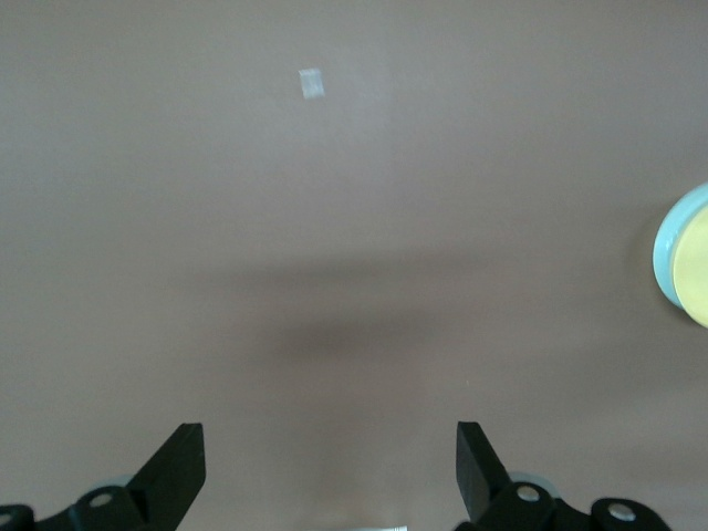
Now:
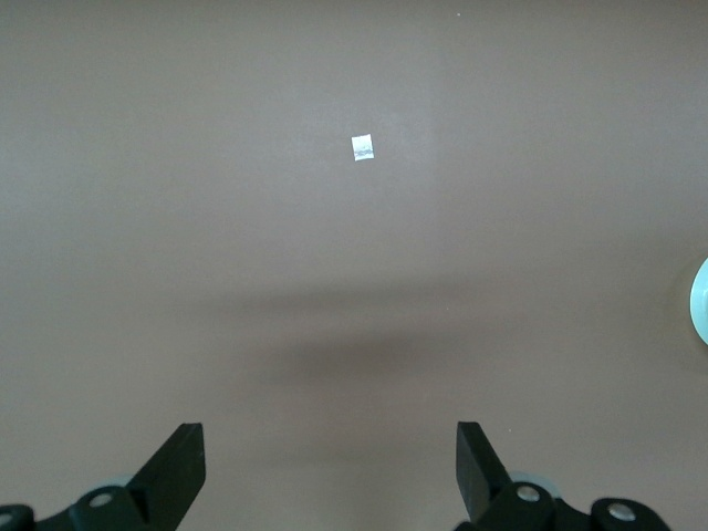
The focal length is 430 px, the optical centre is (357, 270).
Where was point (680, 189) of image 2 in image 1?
[651, 136]
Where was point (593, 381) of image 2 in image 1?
[552, 337]
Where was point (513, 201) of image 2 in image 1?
[473, 146]
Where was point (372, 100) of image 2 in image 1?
[321, 30]
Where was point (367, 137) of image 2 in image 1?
[316, 72]
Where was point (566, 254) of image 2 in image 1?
[528, 204]
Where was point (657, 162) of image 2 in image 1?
[628, 105]
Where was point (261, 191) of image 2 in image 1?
[203, 131]
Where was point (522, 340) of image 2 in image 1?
[480, 293]
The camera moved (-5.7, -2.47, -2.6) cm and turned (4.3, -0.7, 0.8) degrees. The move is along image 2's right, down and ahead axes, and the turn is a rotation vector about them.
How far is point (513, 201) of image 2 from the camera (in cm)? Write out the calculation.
In image 1: (473, 146)
Lens distortion: small
Corrected for the turn = (473, 146) rotated by (-4.3, 0.7, -0.8) degrees = (475, 178)
Disparity in x = 475 - 513 = -38 px
Pixels from centre = 475 - 357 = 118 px
Depth = (focal length * move right - pixels from centre * move ahead) / disparity = (430 * (-5.7) - 118 * (-2.6)) / (-38) = (-2451 - (-306.8)) / (-38) = -2144.2 / (-38) = 56.4 cm
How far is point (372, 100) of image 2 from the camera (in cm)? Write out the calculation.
In image 1: (321, 30)
Lens distortion: small
Corrected for the turn = (321, 30) rotated by (-4.3, 0.7, -0.8) degrees = (325, 71)
Disparity in x = 325 - 372 = -47 px
Pixels from centre = 325 - 357 = -32 px
Depth = (focal length * move right - pixels from centre * move ahead) / disparity = (430 * (-5.7) - (-32) * (-2.6)) / (-47) = (-2451 - 83.2) / (-47) = -2534.2 / (-47) = 53.9 cm
